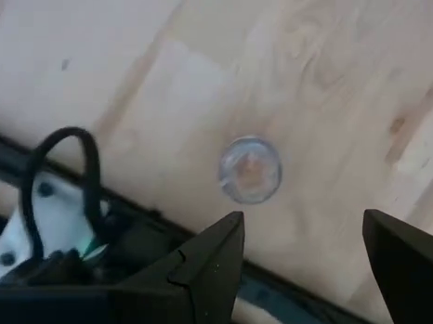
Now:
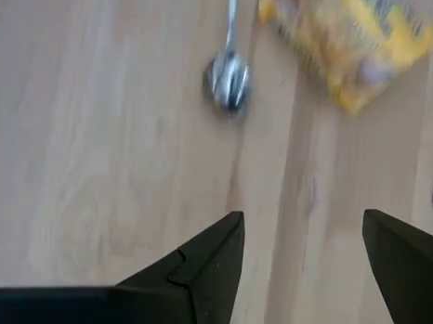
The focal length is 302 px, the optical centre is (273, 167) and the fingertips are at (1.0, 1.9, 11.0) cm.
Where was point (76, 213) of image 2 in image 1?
[299, 25]
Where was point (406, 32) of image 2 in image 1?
out of view
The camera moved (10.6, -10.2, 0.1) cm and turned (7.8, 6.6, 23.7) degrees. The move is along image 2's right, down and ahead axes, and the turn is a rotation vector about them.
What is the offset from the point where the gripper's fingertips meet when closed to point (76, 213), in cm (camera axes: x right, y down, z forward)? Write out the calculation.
Match in image 1: (299, 25)
Lens distortion: small
Without the rotation = (299, 25) rotated by (-7.8, -6.6, -23.7) degrees = (216, 79)
Parallax in x = 216 - 76 = 140 px
Pixels from centre = 216 - 273 = -57 px
Depth = (focal length · move right - pixels from centre · move ahead) / parallax = (302 · 10.6 - (-57) · 0.1) / 140 = (3201.2 - (-5.7)) / 140 = 3206.9 / 140 = 22.9 cm
Right of the camera ≈ -15.1 cm
Down from the camera ≈ 3.6 cm
Offset = (right, down, depth) - fingertips = (-15.1, 3.6, 22.9) - (1.0, 1.9, 11.0) = (-16.1, 1.7, 11.9) cm
Would the fingertips close on that exact spot? no
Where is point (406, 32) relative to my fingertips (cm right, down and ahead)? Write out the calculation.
Match in image 1: out of view, so can't triangulate
Depth ≈ 25.1 cm
Right of the camera ≈ 11.2 cm
Down from the camera ≈ -11.3 cm
Offset = (right, down, depth) - fingertips = (11.2, -11.3, 25.1) - (1.0, 1.9, 11.0) = (10.2, -13.2, 14.1) cm
Would the fingertips close on that exact spot? no
